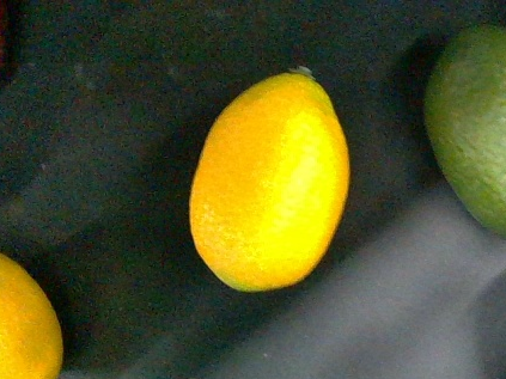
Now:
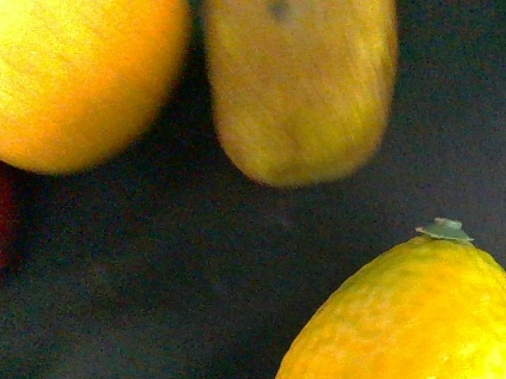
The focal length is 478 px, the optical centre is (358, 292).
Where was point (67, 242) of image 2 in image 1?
[50, 47]
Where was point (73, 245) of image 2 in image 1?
[55, 50]
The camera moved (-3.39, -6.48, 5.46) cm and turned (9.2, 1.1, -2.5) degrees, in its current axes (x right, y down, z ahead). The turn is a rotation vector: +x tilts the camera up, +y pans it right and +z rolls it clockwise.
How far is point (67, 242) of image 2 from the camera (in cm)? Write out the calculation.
In image 1: (50, 47)
Lens distortion: small
Without the rotation = (50, 47) rotated by (-9.2, -1.1, 2.5) degrees = (67, 123)
Parallax in y = 123 − 242 = -119 px
Pixels from centre = 123 − 292 = -169 px
Depth = (focal length × move down − pixels from centre × move ahead) ÷ parallax = (478 × (-6.48) − (-169) × 5.46) ÷ (-119) = (-3097.44 − (-922.74)) ÷ (-119) = -2174.7 ÷ (-119) = 18.3 cm
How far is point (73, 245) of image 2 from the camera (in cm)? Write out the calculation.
In image 1: (55, 50)
Lens distortion: small
Without the rotation = (55, 50) rotated by (-9.2, -1.1, 2.5) degrees = (71, 126)
Parallax in y = 126 − 245 = -119 px
Pixels from centre = 126 − 292 = -166 px
Depth = (focal length × move down − pixels from centre × move ahead) ÷ parallax = (478 × (-6.48) − (-166) × 5.46) ÷ (-119) = (-3097.44 − (-906.36)) ÷ (-119) = -2191.08 ÷ (-119) = 18.4 cm
